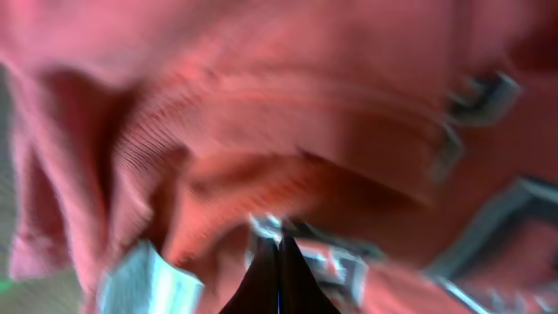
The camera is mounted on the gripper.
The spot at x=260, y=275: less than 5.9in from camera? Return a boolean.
True
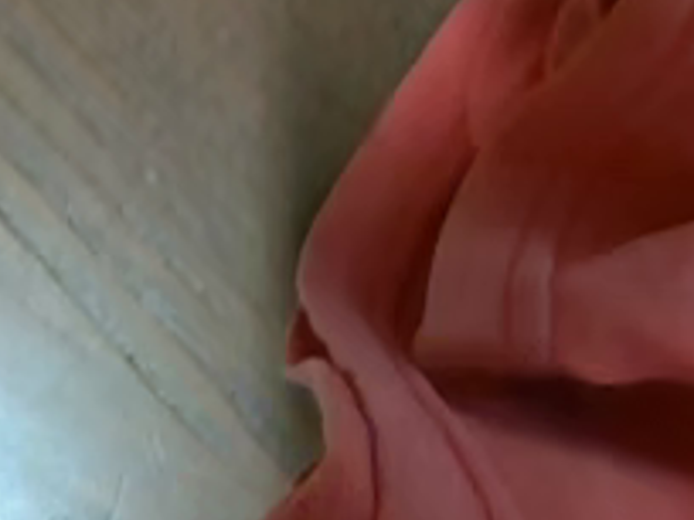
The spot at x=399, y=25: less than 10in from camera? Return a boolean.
True
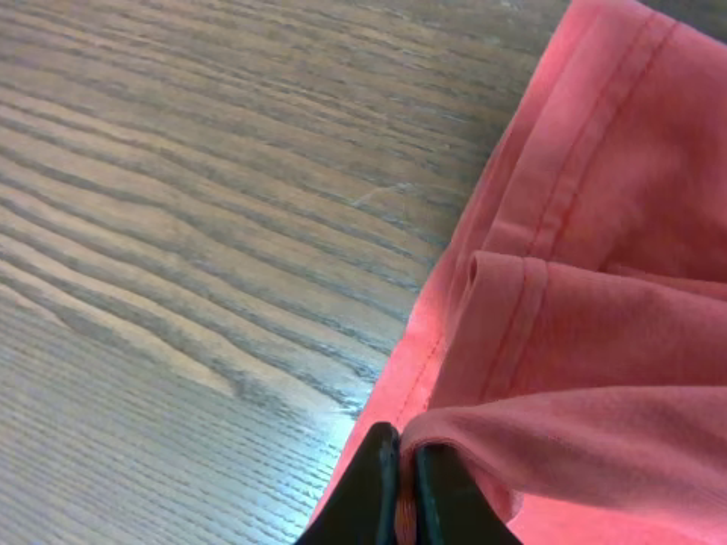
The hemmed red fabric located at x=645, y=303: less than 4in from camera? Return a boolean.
False
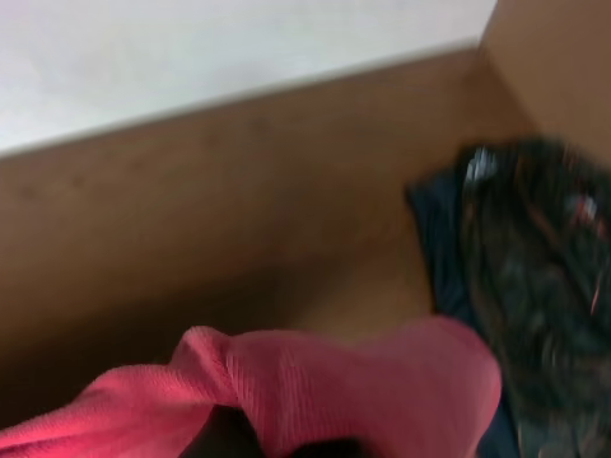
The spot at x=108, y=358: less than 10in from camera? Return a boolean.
False
